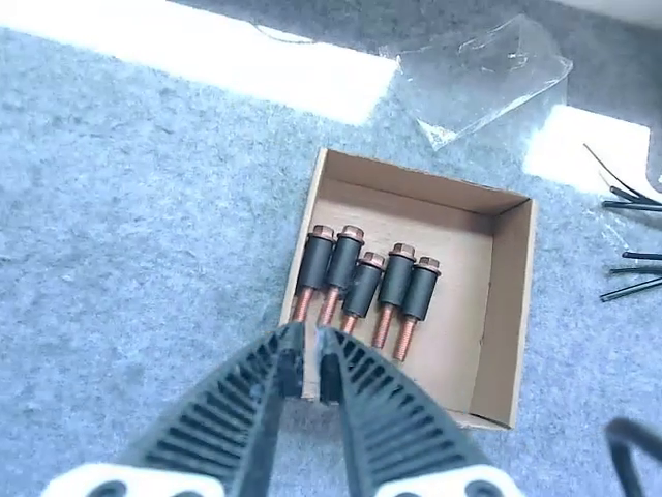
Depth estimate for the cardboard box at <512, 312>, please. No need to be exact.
31 centimetres
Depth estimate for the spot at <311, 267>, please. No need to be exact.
32 centimetres
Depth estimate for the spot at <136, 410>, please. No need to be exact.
30 centimetres
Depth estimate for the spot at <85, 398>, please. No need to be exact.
30 centimetres
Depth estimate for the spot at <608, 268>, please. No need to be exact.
37 centimetres
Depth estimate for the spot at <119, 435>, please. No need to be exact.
30 centimetres
